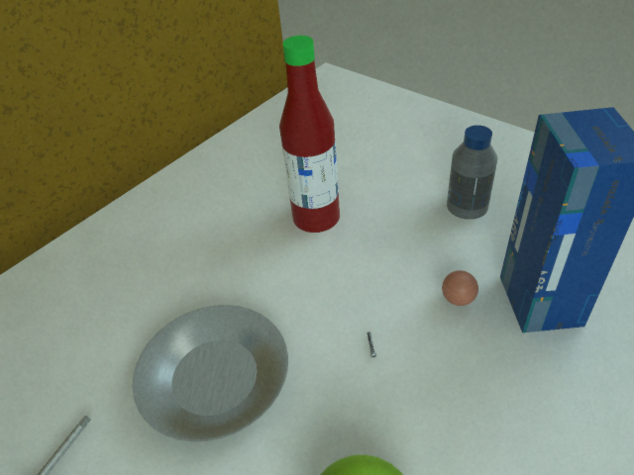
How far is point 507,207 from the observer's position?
2.256 feet

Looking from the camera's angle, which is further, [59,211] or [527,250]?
[59,211]

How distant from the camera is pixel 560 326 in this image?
55.2 cm

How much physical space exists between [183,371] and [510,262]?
0.348m

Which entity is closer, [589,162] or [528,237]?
[589,162]

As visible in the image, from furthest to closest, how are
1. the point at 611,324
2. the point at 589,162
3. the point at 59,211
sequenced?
1. the point at 59,211
2. the point at 611,324
3. the point at 589,162

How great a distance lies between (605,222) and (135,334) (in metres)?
0.466

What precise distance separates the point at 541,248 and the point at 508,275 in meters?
0.098

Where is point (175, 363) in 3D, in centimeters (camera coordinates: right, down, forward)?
(-14.2, 12.7, 55.7)

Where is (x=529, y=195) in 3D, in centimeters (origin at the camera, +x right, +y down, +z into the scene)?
(19.2, -3.8, 50.1)

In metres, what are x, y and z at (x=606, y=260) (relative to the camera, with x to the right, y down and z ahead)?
(0.254, 0.020, 0.486)

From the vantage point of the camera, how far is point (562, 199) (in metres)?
0.435

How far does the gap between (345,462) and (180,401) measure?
0.626 feet

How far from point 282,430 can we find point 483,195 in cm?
35.4

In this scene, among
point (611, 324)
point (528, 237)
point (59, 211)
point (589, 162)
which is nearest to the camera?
point (589, 162)

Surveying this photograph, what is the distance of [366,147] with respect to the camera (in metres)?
0.797

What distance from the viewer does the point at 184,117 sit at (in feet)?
3.077

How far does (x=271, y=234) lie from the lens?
0.686 meters

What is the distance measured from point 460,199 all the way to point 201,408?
1.228 feet

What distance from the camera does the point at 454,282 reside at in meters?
0.566

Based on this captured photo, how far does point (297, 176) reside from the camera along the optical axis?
62.4cm

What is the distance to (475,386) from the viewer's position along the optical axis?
520 millimetres

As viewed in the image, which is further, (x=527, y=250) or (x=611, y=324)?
(x=611, y=324)
